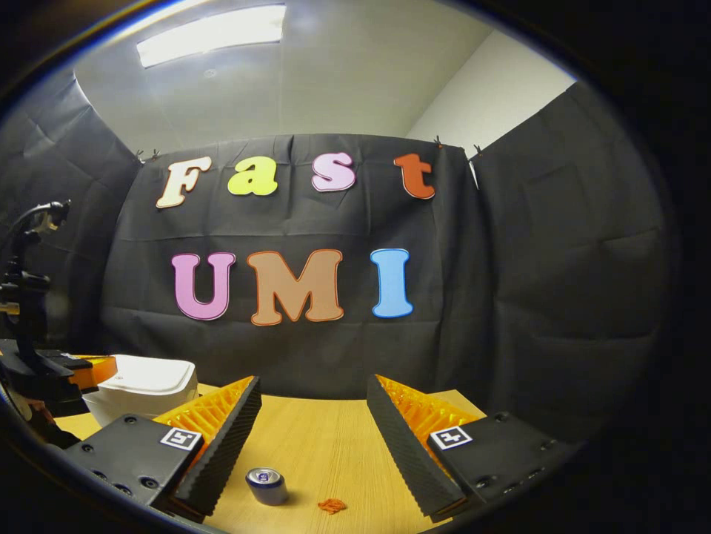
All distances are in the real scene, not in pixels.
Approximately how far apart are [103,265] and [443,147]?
2.026 m

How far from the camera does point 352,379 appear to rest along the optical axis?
83.7 cm

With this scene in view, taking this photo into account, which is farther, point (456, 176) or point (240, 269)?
point (456, 176)

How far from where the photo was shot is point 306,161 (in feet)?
3.563

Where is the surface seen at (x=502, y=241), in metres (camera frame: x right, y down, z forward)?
(0.705, -0.154, 0.998)

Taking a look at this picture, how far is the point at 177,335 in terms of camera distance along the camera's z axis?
2.447 feet

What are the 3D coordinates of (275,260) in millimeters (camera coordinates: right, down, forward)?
(-305, -33, 908)

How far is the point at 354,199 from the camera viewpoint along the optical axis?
103.9cm

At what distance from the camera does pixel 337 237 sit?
97.0cm

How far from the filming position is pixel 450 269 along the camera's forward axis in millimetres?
998

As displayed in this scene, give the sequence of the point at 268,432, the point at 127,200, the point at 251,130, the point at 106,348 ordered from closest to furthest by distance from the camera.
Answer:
the point at 268,432 < the point at 106,348 < the point at 127,200 < the point at 251,130

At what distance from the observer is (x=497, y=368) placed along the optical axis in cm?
87.4

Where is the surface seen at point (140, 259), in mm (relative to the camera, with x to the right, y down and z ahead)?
(-961, -71, 785)

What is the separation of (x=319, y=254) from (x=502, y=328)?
0.877m

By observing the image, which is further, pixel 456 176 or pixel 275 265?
pixel 456 176

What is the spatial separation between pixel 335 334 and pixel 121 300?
102.1cm

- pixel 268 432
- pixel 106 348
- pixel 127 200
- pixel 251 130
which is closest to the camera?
pixel 268 432

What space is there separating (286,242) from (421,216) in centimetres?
60.8

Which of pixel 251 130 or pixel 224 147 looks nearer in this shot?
pixel 224 147

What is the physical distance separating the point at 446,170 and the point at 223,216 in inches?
44.80

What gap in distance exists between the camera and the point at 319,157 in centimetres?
110.1

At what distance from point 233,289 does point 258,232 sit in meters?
0.284

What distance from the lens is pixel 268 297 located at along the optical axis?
0.869 m
